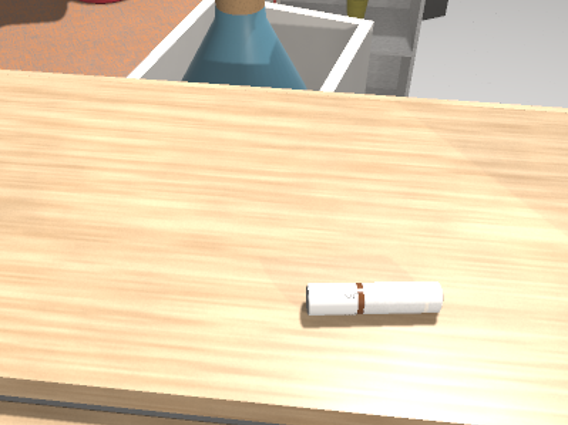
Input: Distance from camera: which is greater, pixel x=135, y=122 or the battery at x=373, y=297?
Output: Pixel x=135, y=122
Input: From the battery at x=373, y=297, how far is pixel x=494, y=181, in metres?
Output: Approximately 0.093m
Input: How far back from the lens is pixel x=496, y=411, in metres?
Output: Approximately 0.203m
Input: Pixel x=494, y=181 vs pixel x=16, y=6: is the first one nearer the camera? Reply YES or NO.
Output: YES
